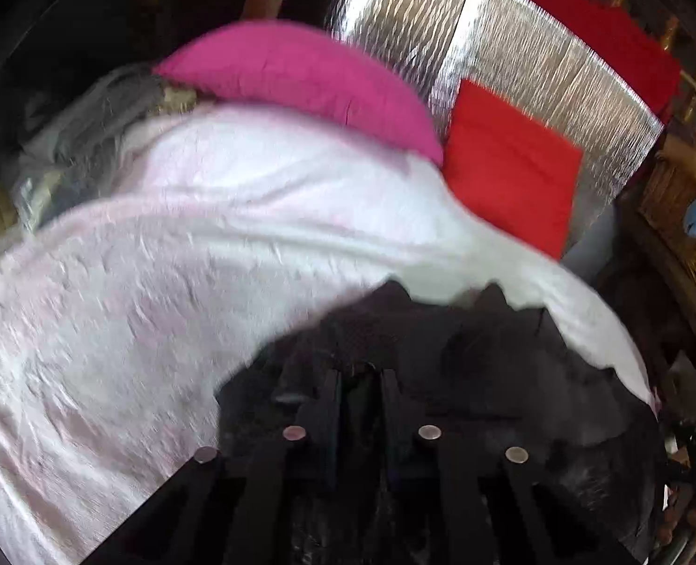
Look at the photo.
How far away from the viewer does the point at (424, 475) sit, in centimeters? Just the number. 5.9
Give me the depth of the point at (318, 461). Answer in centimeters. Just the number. 6.5
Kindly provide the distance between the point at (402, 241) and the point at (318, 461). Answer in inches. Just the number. 12.2
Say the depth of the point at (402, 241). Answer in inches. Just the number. 13.8
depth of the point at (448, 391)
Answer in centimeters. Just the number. 17.3
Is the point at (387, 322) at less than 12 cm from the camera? no
